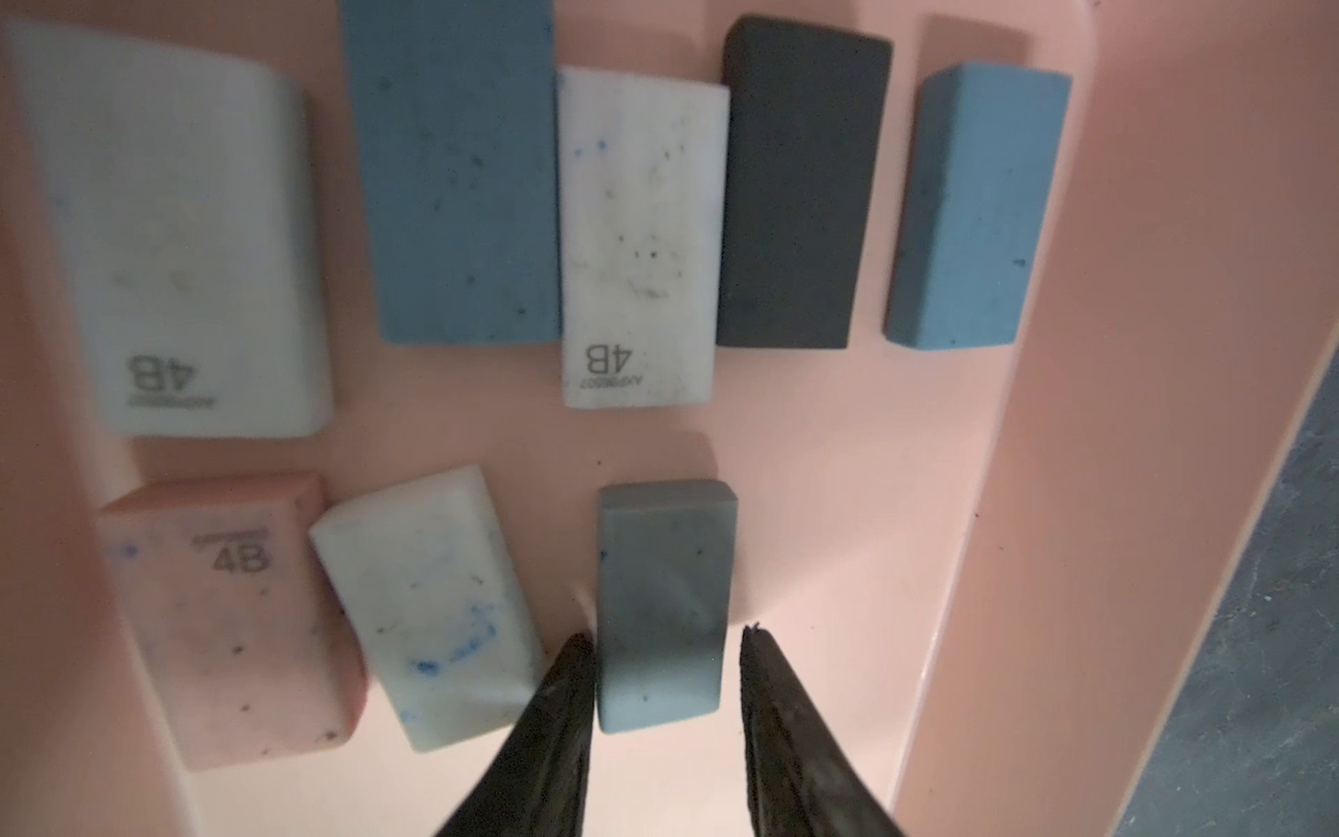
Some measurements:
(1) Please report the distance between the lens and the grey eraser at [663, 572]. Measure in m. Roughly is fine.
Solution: 0.08 meters
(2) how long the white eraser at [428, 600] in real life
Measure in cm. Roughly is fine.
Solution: 5 centimeters
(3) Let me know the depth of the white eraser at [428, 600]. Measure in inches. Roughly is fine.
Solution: 3 inches
